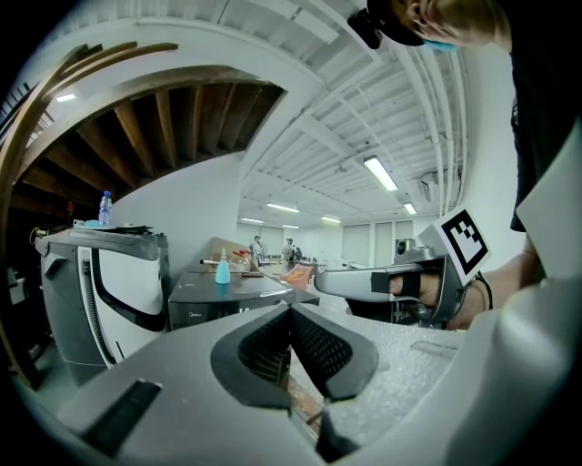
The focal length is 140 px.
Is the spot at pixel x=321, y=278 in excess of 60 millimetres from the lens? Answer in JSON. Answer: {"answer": true}
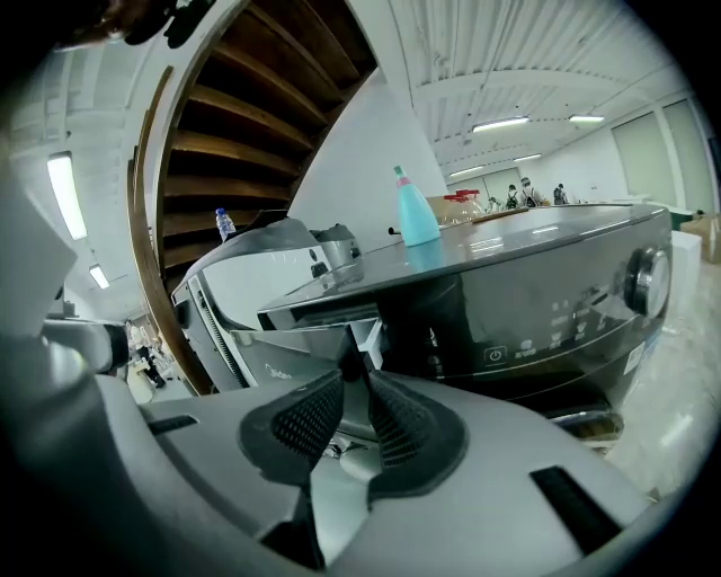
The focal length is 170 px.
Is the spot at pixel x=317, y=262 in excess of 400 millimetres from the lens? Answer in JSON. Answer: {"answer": true}
